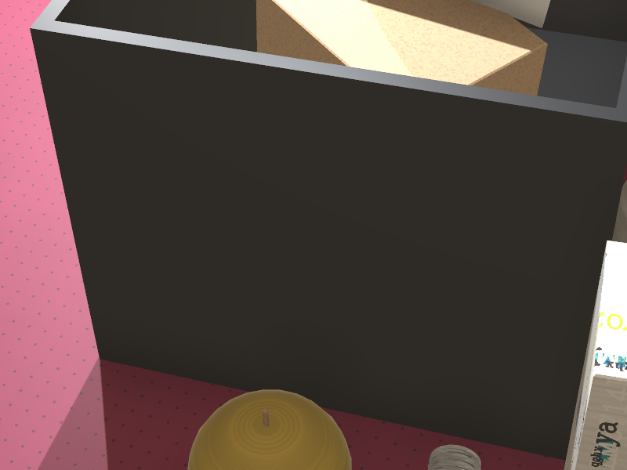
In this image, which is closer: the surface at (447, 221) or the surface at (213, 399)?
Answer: the surface at (447, 221)
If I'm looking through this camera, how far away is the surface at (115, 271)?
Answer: approximately 0.655 metres
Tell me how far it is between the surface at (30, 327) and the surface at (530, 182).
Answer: approximately 0.325 metres
